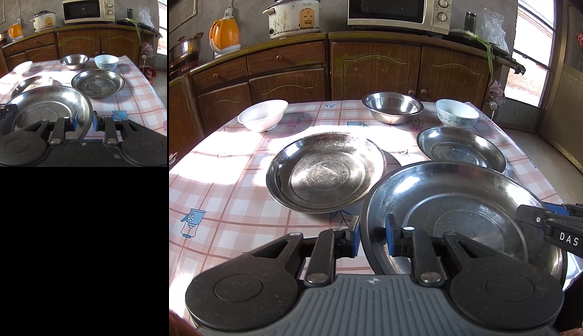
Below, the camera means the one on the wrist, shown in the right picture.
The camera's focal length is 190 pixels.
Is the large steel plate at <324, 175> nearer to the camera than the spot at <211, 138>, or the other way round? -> The large steel plate at <324, 175>.
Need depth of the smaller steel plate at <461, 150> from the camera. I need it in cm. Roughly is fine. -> About 43 centimeters.
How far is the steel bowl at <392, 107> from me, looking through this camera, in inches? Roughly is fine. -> About 22 inches.
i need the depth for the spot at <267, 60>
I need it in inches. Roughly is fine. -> About 25 inches.
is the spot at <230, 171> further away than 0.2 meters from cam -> Yes.
